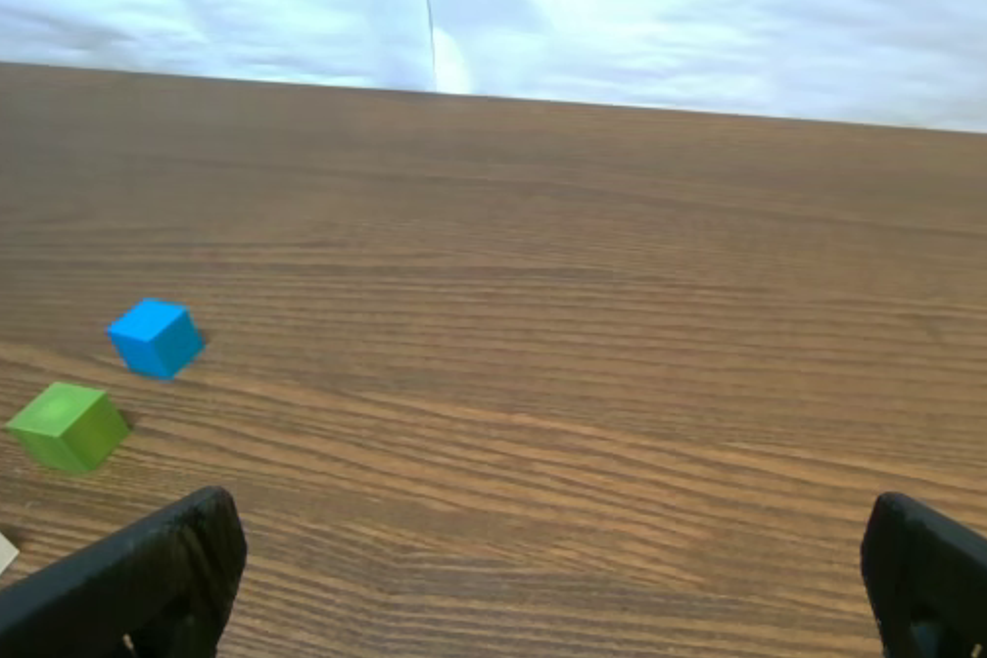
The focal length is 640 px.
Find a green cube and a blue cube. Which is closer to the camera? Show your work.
Green cube: at (69, 427), depth ≈ 26.0 cm
Blue cube: at (155, 339), depth ≈ 30.3 cm
Comparison: 26.0 < 30.3
Closer: green cube
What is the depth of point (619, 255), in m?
0.397
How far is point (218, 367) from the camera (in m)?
0.323
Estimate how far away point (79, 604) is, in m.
0.069
